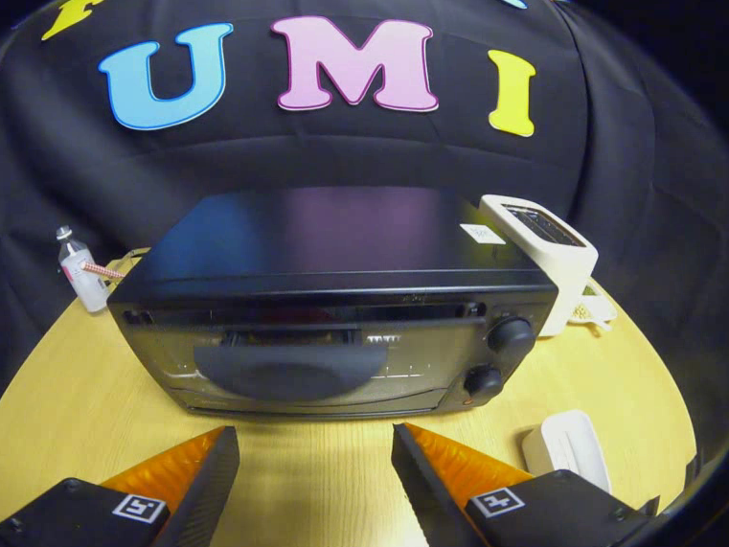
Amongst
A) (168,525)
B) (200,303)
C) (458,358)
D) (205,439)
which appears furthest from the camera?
(458,358)

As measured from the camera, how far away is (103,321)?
1.268 feet

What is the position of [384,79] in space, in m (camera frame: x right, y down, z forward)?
(0.073, -0.524, 0.605)

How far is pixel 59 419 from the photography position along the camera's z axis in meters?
0.210

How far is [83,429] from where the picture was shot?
0.691 ft

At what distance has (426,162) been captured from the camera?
736 mm

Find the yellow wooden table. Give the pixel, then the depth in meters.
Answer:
[72,398], 0.245 meters

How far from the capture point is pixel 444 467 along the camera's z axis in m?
0.096

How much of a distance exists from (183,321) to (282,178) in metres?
0.610

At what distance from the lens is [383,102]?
0.638 metres

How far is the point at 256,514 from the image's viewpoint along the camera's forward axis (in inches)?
7.08

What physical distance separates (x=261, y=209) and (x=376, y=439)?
0.274 m

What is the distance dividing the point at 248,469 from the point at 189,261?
0.729 feet

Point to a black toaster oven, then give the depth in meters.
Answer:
(330, 306), 0.169 meters

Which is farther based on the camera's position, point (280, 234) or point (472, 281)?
point (280, 234)

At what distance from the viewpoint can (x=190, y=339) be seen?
0.174m

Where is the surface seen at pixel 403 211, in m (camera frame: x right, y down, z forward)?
(0.037, -0.066, 0.284)

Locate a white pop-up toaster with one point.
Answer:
[545, 251]

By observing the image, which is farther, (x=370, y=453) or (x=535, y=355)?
(x=535, y=355)

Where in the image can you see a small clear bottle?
[80, 271]

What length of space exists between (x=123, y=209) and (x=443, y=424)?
2.798 feet
